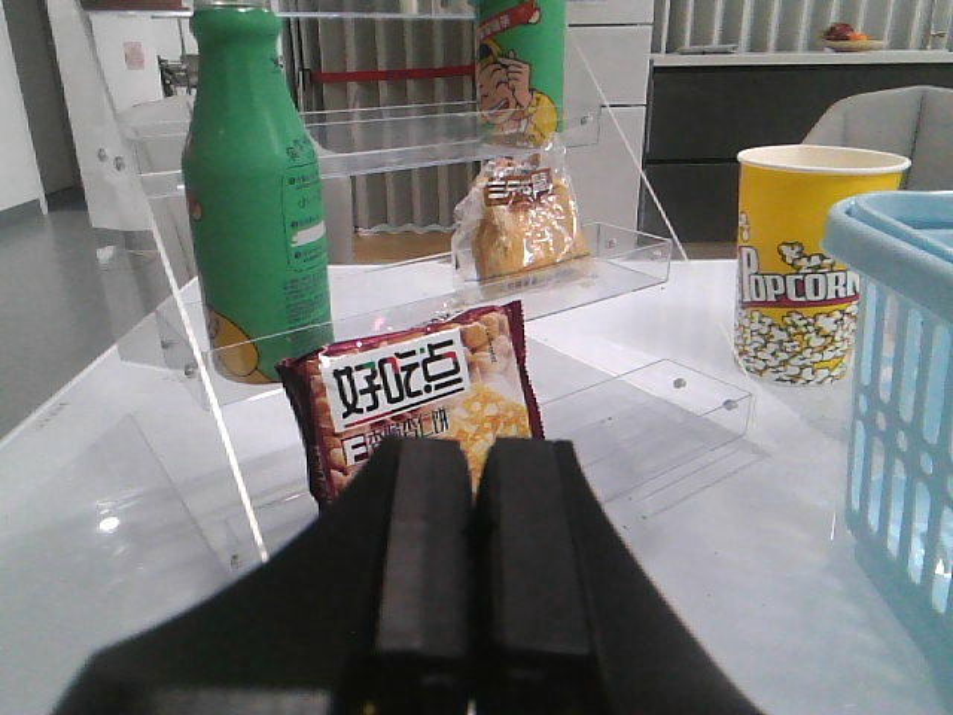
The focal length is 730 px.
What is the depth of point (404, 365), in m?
0.368
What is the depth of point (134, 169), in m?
0.384
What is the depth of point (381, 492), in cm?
9.6
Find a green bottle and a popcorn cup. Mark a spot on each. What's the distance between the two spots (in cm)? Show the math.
Green bottle: pixel (258, 194), depth: about 34.8 cm
Popcorn cup: pixel (804, 262), depth: about 54.9 cm
Gap in the image plane: about 34.9 cm
Depth gap = 54.9 - 34.8 = 20.1 cm
Total distance = sqrt(gap in the image plane^2 + depth gap^2) = sqrt(34.9^2 + 20.1^2) = 40.3 cm
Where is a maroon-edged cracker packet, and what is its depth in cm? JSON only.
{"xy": [419, 395], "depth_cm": 37.1}
